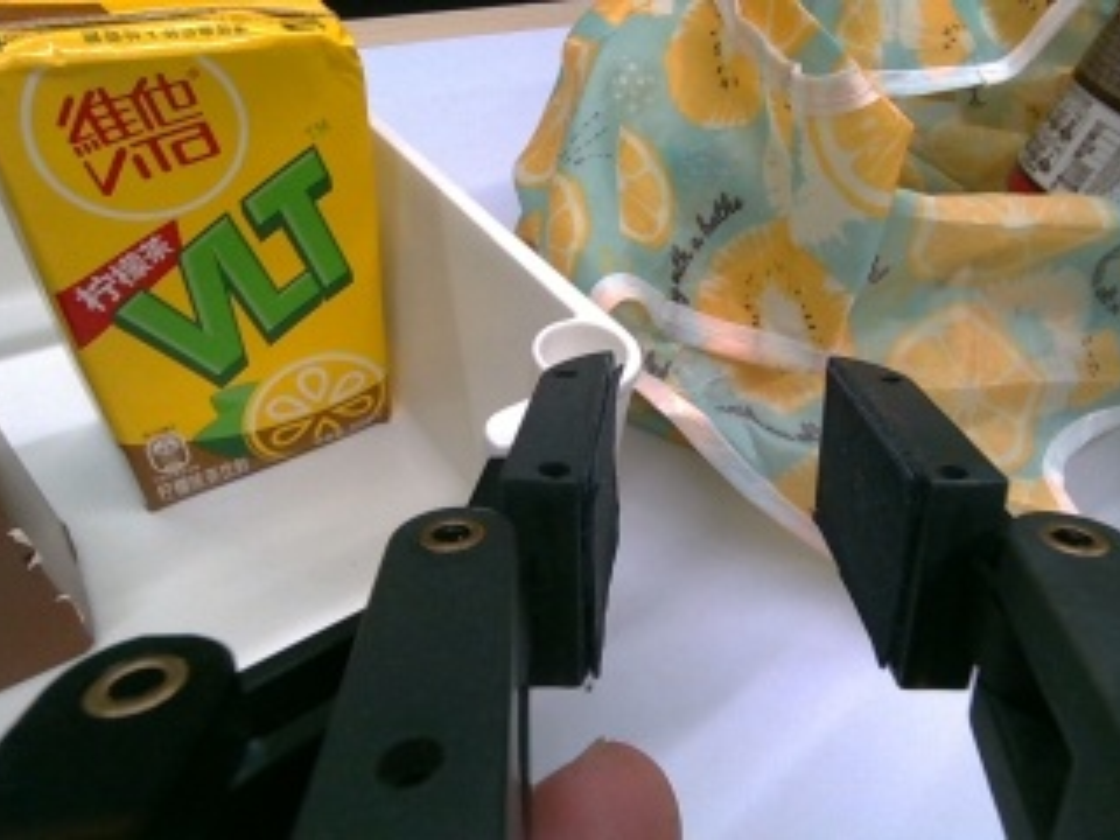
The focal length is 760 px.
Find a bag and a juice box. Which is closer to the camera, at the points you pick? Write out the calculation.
Bag: pixel (768, 204), depth ≈ 18.3 cm
Juice box: pixel (169, 120), depth ≈ 13.4 cm
Depths: 13.4 < 18.3
Closer to the camera: juice box
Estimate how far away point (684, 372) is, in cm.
18.1
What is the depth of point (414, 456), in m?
0.210
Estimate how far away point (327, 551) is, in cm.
18.6
